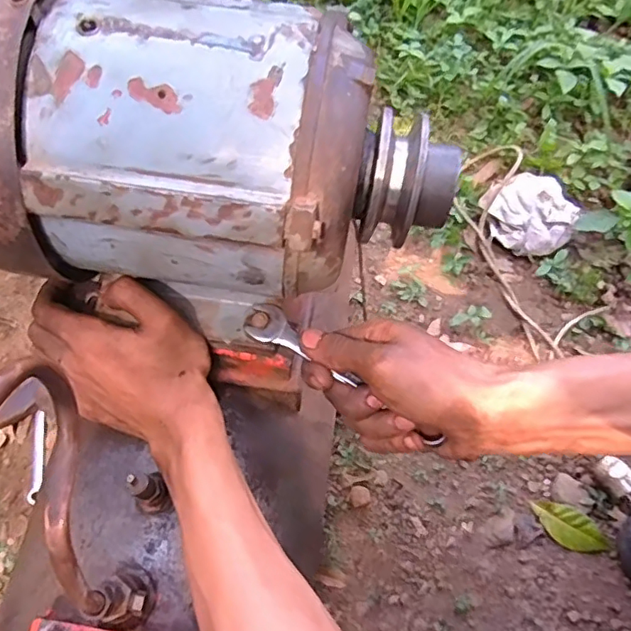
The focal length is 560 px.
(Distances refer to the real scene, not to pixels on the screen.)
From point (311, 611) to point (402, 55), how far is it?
88.0cm

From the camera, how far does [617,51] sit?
91.2 cm

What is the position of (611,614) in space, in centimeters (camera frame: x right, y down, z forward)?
(32.4, 32.9, 62.2)

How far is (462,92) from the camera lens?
92.7cm

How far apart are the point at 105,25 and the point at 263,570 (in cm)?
27.5

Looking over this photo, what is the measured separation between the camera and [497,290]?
2.614ft

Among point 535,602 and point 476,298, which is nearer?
point 535,602

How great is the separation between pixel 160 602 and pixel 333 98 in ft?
1.018

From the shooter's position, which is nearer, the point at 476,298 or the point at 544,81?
the point at 476,298

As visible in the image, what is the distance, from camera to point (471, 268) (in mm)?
809

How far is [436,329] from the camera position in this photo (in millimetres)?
771

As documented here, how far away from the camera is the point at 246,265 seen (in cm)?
29.0

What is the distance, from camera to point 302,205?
0.851 feet

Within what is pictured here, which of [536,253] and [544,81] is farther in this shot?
[544,81]

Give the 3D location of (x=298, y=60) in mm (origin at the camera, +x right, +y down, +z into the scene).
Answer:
(-8, -115, 260)

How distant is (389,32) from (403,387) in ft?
2.786

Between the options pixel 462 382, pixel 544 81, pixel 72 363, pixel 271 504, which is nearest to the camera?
pixel 462 382

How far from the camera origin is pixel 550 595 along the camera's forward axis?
62.5cm

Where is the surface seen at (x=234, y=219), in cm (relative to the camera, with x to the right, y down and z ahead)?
(-3.8, -4.4, 25.9)

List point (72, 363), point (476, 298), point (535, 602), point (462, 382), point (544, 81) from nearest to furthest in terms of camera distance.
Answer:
point (462, 382), point (72, 363), point (535, 602), point (476, 298), point (544, 81)

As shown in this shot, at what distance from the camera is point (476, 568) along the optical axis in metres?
0.635

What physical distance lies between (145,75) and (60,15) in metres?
0.055

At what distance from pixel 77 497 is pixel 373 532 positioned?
37.9 cm
